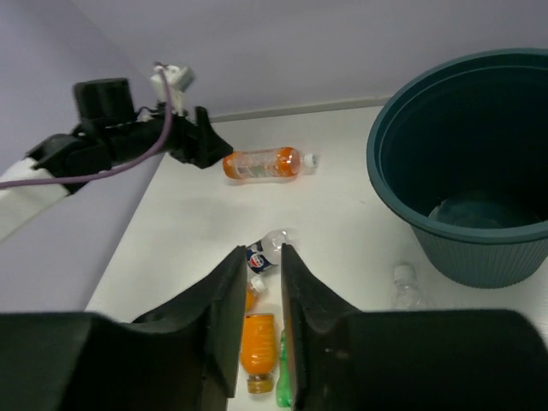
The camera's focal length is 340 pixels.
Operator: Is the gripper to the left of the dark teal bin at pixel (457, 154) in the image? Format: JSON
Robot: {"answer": true}
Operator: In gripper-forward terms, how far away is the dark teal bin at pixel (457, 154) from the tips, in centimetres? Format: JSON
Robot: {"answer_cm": 27.9}
